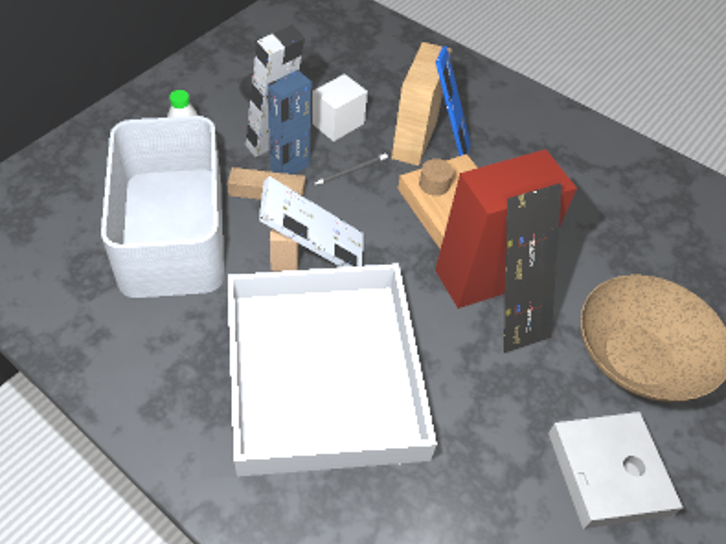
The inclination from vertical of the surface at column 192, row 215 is 90°.
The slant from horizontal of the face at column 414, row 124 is 90°.
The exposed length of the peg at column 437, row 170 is 33 mm.
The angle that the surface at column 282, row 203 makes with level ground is 39°.
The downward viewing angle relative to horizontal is 53°.
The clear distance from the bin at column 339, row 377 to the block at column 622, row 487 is 162 mm.
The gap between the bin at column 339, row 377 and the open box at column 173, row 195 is 24 mm.
